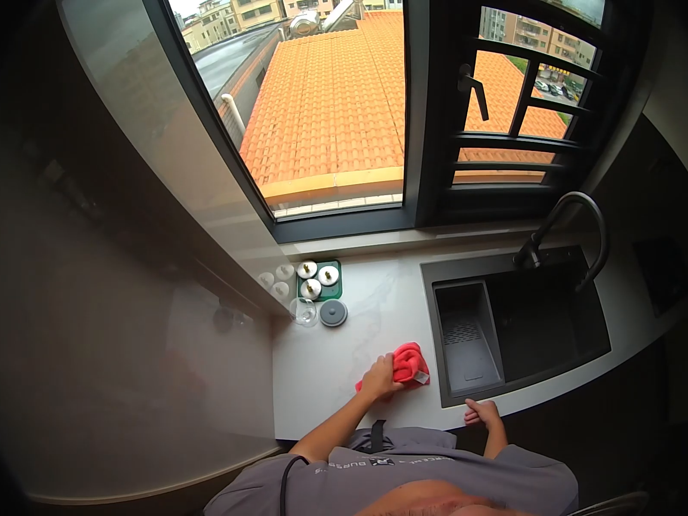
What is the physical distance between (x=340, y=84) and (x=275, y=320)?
676.4 cm

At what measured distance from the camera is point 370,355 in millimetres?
746

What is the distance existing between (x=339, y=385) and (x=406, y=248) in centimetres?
49.0

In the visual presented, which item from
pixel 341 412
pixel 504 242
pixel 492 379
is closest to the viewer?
pixel 341 412

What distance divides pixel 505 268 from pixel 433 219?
33.6cm

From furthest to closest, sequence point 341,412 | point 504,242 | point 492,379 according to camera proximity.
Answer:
1. point 504,242
2. point 492,379
3. point 341,412

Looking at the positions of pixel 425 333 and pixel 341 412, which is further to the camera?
pixel 425 333

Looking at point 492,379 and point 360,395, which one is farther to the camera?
point 492,379

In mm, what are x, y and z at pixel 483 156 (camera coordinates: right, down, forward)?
(2395, -1788, 3868)

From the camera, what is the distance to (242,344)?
79.7 centimetres

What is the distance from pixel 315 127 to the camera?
4832 mm

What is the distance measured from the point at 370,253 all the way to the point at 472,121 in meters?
5.127

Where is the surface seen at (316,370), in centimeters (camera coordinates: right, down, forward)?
(-8.6, 34.0, 74.6)

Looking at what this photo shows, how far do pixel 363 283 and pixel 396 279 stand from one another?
0.108m

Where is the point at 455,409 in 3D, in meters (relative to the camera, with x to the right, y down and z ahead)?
(0.323, 0.447, 0.631)

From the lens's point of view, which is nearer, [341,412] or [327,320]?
[341,412]

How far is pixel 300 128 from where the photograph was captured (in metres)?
4.802

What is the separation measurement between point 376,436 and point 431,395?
11.65 inches

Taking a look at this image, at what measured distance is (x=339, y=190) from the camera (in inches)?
172.30

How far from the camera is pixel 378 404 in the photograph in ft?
2.194

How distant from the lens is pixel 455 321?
903mm

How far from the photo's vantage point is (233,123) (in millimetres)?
6038

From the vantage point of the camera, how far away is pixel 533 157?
3.834 metres
